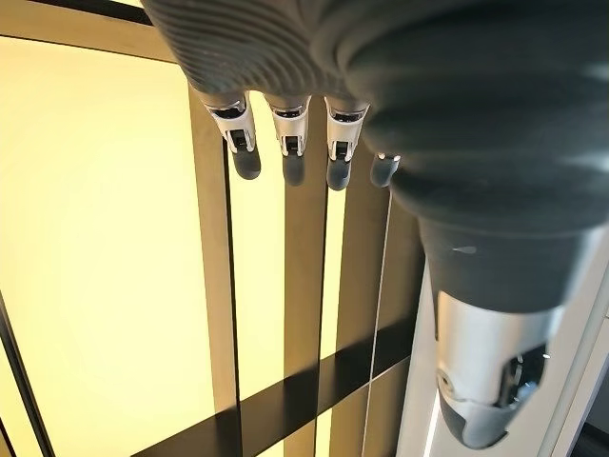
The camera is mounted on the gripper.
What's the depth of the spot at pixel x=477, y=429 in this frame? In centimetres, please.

8.3 centimetres

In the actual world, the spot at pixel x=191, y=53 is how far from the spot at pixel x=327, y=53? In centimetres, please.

3.9 centimetres

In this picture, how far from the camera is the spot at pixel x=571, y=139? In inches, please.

1.9 inches

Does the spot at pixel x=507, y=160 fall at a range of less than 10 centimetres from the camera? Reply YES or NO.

YES

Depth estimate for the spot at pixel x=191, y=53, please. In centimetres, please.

7.8 centimetres

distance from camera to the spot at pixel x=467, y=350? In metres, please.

0.073 metres

